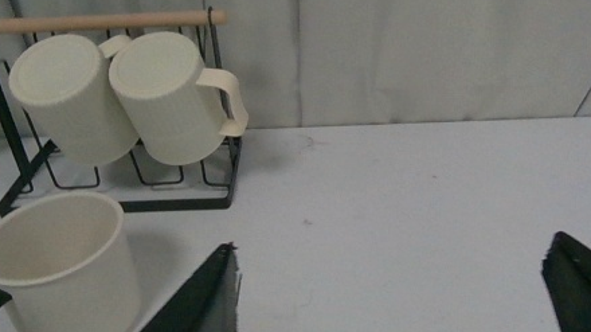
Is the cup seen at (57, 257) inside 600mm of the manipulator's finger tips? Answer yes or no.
yes

